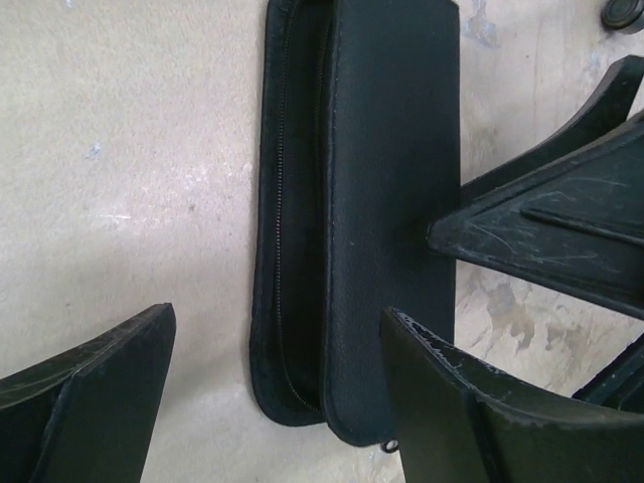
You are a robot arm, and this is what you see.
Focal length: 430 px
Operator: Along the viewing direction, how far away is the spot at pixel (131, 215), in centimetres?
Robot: 17.1 centimetres
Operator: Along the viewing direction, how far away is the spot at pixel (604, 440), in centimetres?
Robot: 4.5 centimetres
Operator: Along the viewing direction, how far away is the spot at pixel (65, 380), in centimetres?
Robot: 7.9 centimetres
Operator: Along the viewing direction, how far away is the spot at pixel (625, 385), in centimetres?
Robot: 31.4 centimetres
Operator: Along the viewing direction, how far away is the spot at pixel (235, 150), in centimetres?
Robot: 19.2 centimetres
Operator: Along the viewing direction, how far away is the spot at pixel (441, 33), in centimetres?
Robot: 21.7 centimetres
